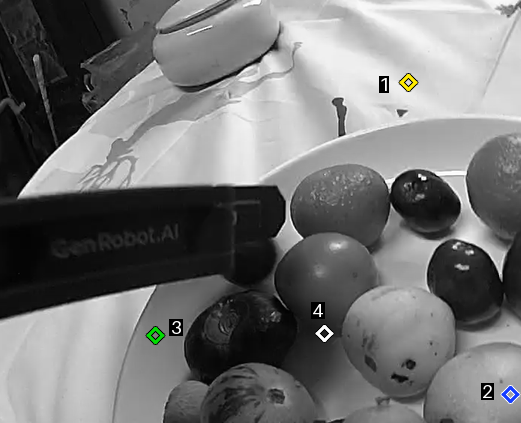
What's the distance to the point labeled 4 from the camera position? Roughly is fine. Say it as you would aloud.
One hundred eighty-nine millimetres
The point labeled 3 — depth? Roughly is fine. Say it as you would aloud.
Two hundred millimetres
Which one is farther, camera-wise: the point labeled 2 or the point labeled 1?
The point labeled 1
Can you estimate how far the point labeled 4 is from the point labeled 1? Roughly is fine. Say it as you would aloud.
Two hundred twenty millimetres
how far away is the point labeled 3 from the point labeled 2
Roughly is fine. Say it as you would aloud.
One hundred fifty-one millimetres
